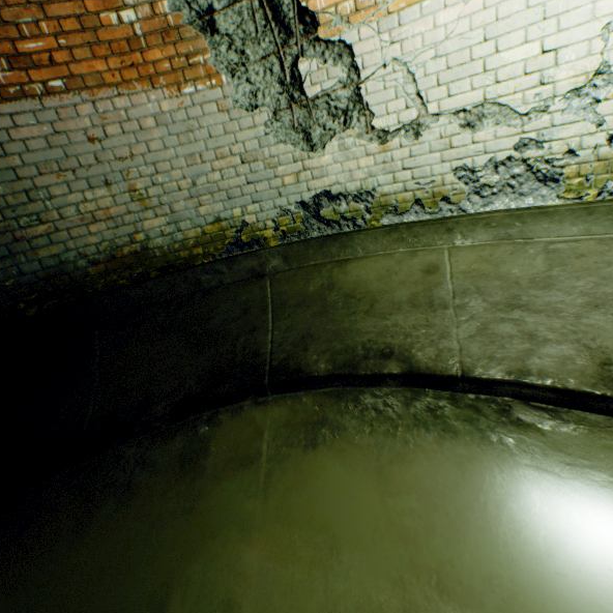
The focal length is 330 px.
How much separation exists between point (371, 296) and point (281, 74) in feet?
6.75

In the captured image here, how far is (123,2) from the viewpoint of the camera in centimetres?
256

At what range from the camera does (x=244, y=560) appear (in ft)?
4.47

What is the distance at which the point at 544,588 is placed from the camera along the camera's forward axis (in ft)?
3.62

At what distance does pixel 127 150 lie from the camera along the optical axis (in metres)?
2.94

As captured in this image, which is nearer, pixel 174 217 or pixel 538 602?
pixel 538 602

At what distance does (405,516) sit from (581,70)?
114 inches

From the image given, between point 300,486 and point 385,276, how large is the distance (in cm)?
191

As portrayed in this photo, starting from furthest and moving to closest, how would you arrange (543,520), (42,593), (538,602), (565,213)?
1. (565,213)
2. (42,593)
3. (543,520)
4. (538,602)

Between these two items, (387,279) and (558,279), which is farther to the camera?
(387,279)

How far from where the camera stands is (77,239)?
300cm

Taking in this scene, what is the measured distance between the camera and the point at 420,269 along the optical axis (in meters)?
2.89

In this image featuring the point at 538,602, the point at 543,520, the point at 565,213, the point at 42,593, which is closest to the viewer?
the point at 538,602

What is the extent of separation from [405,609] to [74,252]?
11.4ft

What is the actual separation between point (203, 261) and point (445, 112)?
101 inches

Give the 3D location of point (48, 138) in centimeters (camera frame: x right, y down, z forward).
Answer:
(-216, -141, 271)

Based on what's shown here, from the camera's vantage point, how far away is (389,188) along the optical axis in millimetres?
3053

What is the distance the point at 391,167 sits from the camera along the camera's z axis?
2968mm

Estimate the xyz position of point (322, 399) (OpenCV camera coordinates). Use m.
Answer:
(0.10, 0.61, 2.18)

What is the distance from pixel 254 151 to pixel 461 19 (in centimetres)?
184

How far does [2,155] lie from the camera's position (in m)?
2.61

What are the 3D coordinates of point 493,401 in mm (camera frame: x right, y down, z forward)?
(1039, 526, 1871)

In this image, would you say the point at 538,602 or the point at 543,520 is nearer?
the point at 538,602
